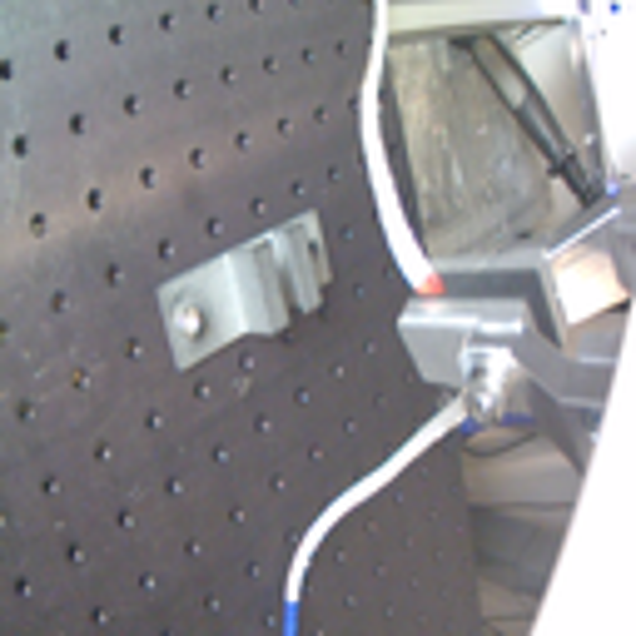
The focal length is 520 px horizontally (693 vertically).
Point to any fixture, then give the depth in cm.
(250, 285), 22.8 cm

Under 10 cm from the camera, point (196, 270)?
nope

